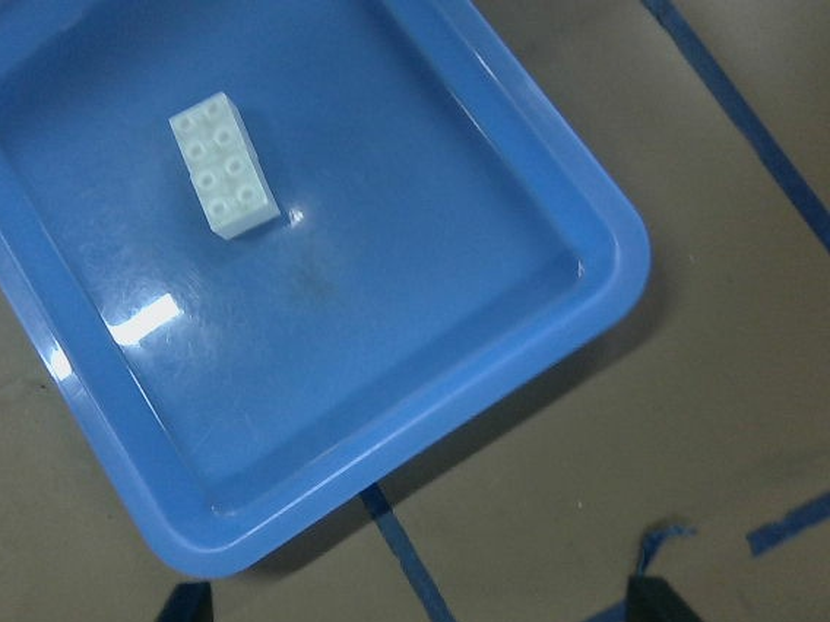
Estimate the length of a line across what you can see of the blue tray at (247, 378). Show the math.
Actual span ≈ 25.9 cm
Edge pixels: (30, 335), (490, 30)
Span in pixels = √((490 − 30)² + (335 − 30)²) = 552 px
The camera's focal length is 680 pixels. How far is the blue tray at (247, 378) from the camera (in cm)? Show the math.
Depth = focal length × actual span ÷ span in pixels = 680 × 25.9 ÷ 552 = 31.9 cm
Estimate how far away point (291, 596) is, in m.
0.33
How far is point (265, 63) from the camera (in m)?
0.35
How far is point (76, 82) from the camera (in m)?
0.37
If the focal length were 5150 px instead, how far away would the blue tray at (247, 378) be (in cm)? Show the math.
Depth = focal length × actual span ÷ span in pixels = 5150 × 25.9 ÷ 552 = 241.6 cm
